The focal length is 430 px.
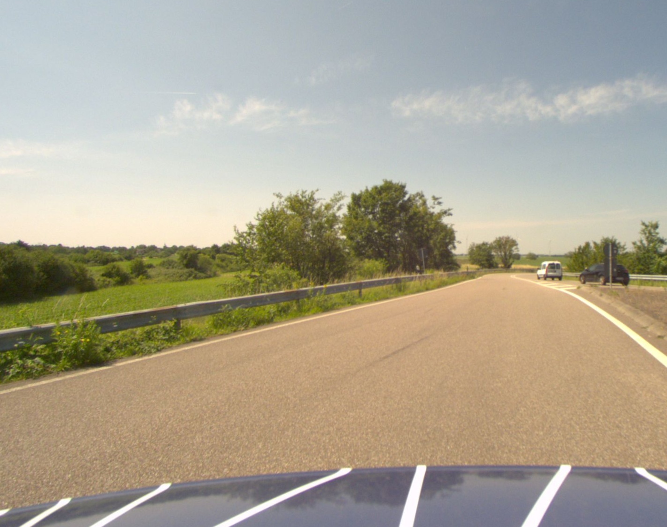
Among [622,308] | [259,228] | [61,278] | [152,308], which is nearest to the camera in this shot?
[622,308]

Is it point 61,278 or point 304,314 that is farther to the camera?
point 61,278

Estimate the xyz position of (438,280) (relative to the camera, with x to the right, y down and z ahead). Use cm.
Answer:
(595, 92, 2294)

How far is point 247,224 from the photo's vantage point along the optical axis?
930 inches

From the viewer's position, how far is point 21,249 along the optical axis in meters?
63.6

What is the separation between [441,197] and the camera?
3827 centimetres

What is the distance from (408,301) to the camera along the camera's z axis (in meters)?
15.8

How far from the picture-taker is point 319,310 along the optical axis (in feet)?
41.3

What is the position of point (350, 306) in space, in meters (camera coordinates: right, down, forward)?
(0.72, 1.42, 14.63)

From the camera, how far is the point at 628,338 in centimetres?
708

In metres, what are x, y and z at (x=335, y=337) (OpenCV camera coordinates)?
(0.14, 1.49, 8.85)

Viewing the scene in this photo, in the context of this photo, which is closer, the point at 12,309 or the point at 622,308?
the point at 622,308

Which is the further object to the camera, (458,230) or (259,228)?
(458,230)

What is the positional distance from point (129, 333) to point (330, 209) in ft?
46.3

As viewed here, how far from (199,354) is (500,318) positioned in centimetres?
668

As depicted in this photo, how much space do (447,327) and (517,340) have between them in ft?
6.32

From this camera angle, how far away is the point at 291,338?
9134 millimetres

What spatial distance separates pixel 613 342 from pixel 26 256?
7137cm

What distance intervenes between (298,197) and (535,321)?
14805mm

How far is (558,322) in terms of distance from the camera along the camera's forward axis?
898 cm

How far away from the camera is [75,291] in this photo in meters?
74.3

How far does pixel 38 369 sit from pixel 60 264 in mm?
71980

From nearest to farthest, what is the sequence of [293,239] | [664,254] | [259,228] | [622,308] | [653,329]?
[653,329] → [622,308] → [293,239] → [259,228] → [664,254]
